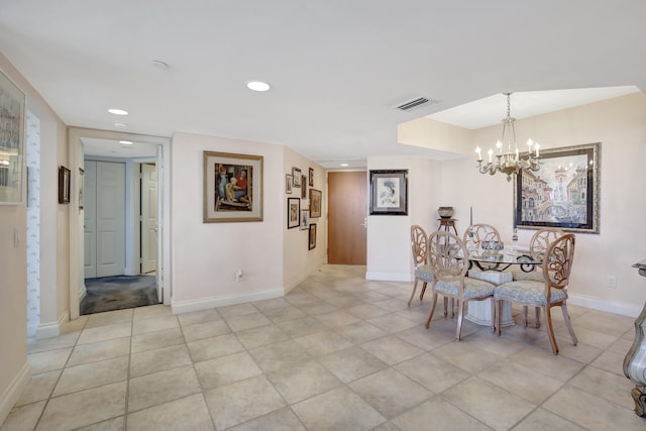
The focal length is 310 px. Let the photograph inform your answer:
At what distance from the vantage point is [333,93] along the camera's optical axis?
2.34 m

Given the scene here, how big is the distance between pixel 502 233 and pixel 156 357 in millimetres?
4611

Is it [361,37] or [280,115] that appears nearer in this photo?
[361,37]

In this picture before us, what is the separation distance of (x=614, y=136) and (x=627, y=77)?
6.91ft

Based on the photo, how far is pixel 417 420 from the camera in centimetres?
182

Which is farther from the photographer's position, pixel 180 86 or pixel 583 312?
pixel 583 312

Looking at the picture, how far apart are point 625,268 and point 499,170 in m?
1.84

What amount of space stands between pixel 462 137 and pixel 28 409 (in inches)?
218

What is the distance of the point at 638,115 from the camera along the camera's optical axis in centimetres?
339

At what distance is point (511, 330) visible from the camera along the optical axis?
315cm

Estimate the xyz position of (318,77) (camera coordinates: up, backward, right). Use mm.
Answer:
(912, -2047, -30)

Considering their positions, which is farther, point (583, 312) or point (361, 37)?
point (583, 312)

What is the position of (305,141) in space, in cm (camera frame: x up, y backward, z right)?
(97, -410, -23)

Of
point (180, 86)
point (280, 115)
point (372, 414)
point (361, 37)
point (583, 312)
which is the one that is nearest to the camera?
point (361, 37)

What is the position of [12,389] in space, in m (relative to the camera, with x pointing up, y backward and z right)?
(-1.09, -1.94, -1.94)

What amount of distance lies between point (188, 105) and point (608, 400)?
3739mm

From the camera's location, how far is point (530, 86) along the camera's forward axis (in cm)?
211

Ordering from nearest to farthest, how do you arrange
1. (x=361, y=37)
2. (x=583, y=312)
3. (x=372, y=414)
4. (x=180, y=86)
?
(x=361, y=37), (x=372, y=414), (x=180, y=86), (x=583, y=312)

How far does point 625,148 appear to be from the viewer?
3475 millimetres

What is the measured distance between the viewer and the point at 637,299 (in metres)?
3.42

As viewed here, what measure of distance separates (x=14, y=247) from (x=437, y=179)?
530 cm

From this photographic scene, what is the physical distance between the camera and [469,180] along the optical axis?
5055 millimetres

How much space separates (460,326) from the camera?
290 centimetres
